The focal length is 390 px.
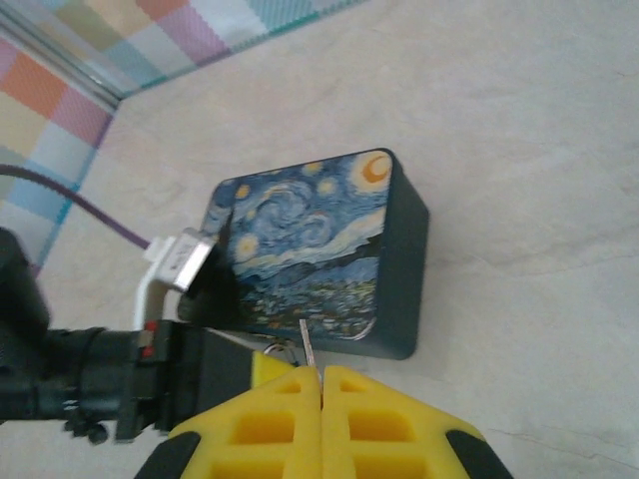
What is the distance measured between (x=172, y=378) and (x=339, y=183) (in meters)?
0.162

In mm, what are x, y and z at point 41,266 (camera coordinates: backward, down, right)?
(-722, 49, -508)

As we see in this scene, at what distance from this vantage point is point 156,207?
1.772ft

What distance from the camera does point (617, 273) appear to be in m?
0.229

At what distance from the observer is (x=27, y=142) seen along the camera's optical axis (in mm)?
710

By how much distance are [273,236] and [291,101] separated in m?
0.247

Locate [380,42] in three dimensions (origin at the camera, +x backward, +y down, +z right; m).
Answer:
(-0.428, -0.218, 0.072)

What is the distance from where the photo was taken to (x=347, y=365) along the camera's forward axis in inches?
11.64

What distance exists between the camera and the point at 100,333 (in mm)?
248

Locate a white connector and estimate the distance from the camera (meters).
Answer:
(181, 261), 0.257 meters

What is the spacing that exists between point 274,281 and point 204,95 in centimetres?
44.0

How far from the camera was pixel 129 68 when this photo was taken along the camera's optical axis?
0.742 m

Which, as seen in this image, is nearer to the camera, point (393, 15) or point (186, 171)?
point (393, 15)

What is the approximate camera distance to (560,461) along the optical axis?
0.209m

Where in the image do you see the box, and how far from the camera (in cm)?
(311, 240), 26.5 cm

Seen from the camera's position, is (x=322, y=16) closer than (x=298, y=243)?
No

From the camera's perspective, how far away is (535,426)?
221mm

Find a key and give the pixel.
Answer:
(307, 344)

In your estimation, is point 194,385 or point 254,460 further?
point 194,385

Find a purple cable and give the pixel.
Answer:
(91,205)

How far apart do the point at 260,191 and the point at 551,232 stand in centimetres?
21.0
